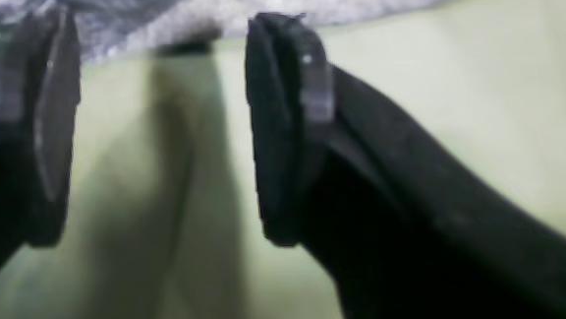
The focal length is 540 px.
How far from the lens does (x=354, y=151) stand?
0.08 m

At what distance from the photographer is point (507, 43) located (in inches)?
8.11

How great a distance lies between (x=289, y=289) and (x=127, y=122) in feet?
0.21

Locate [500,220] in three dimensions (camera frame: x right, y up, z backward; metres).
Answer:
(0.024, -0.006, -0.070)

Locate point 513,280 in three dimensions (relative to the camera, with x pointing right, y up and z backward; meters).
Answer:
(0.022, -0.012, -0.062)

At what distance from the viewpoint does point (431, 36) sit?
0.18m

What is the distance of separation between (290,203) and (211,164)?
5.5 cm

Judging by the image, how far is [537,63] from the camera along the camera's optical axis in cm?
21.5

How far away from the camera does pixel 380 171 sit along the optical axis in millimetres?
76

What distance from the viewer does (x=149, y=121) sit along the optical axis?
0.428ft

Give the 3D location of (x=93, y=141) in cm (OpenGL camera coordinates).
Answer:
(-4.6, 0.4, -12.4)

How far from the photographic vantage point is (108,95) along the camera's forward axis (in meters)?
0.12

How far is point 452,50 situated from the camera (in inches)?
7.50

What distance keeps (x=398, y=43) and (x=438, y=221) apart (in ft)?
0.38

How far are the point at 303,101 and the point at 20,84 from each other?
42 millimetres

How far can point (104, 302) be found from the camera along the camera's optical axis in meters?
0.13
